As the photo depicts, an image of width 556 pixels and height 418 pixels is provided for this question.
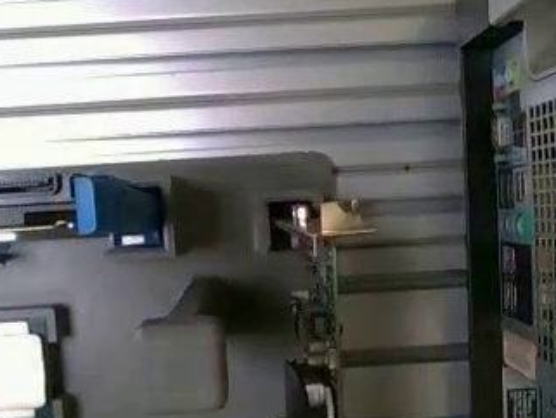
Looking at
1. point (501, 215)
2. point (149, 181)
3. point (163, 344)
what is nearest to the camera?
point (163, 344)

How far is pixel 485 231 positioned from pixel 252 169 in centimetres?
12.3

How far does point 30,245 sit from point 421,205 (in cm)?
20.5

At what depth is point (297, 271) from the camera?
35.0 cm

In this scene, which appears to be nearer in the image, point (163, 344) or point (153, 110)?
point (163, 344)

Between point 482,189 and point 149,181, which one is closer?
point 149,181

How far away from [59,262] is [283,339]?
0.122 m

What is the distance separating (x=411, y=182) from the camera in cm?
36.5

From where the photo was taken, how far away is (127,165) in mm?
355

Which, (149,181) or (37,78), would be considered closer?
(149,181)

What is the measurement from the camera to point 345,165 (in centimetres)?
36.4

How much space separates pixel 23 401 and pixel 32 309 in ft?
0.153

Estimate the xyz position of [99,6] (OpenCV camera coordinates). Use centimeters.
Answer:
(-9.3, -10.5, 35.8)

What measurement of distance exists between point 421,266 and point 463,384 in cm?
6.8

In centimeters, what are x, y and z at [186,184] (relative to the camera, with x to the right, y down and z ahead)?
(-4.7, -1.2, 35.1)

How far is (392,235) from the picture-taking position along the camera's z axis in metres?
0.364

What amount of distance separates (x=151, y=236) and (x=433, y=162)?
153 millimetres

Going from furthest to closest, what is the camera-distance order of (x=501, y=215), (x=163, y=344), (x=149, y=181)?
(x=501, y=215) > (x=149, y=181) > (x=163, y=344)

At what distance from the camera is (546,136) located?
294 mm

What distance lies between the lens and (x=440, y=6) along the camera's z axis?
366 mm

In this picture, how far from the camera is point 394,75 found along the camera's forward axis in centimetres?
36.5

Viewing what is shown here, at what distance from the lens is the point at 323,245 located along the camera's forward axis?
27.8 cm

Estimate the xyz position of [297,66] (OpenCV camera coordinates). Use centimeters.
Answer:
(1.0, -7.4, 36.3)
